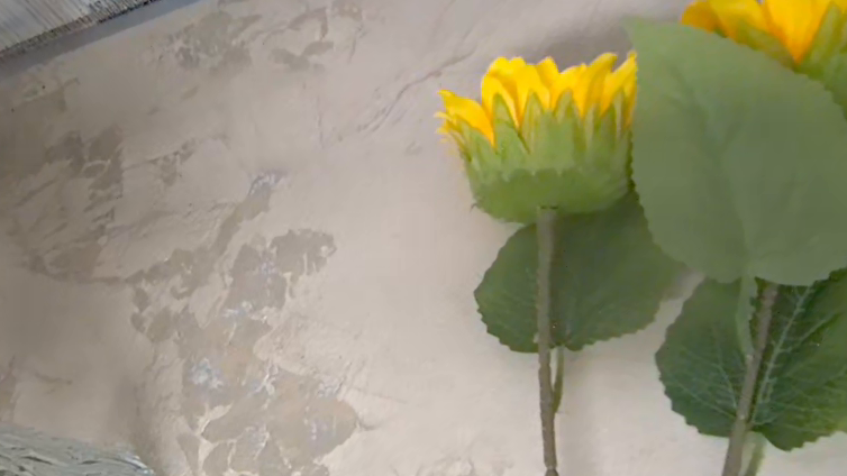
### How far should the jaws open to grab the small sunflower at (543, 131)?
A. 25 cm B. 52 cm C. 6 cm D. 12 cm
C.

